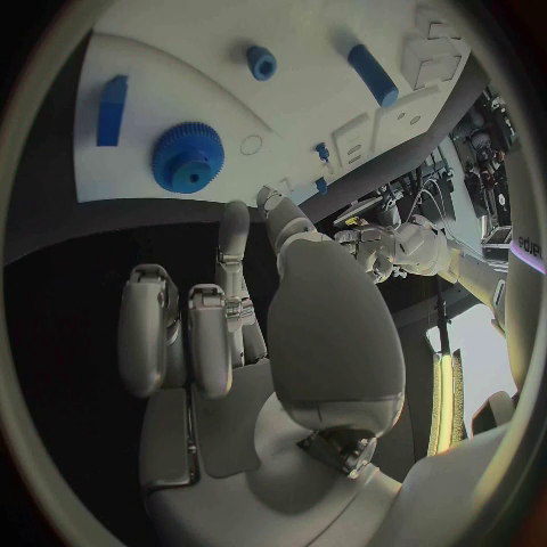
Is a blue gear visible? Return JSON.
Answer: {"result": true}
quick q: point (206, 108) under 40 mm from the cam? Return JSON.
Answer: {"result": false}
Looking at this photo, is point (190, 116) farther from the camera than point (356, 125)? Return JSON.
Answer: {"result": false}
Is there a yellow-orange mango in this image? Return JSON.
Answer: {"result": false}
